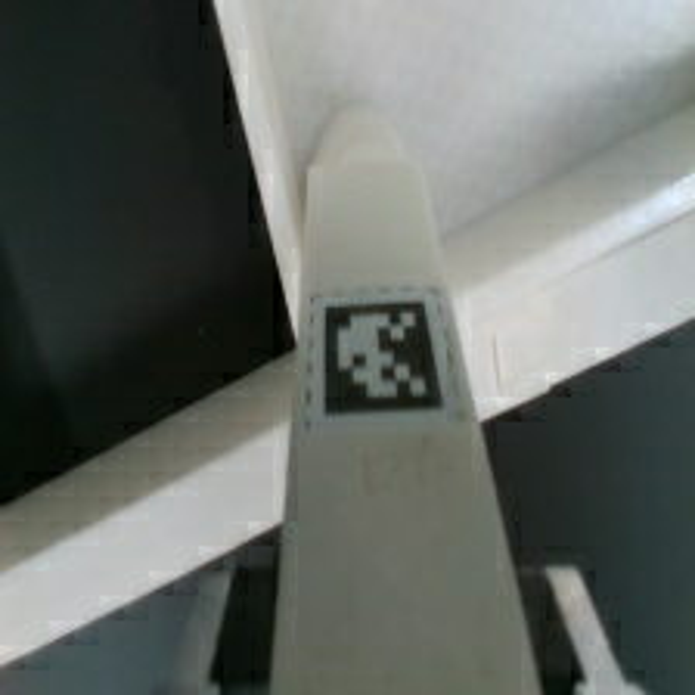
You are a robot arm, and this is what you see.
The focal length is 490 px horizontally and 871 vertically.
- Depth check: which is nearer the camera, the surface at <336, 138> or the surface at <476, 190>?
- the surface at <336, 138>
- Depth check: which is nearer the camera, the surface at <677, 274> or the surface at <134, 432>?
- the surface at <677, 274>
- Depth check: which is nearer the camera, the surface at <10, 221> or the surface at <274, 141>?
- the surface at <274, 141>
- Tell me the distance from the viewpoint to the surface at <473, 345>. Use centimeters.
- 13.3 centimetres
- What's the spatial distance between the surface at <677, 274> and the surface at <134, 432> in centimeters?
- 18.1 centimetres
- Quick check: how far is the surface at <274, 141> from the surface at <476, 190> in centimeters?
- 8.0 centimetres
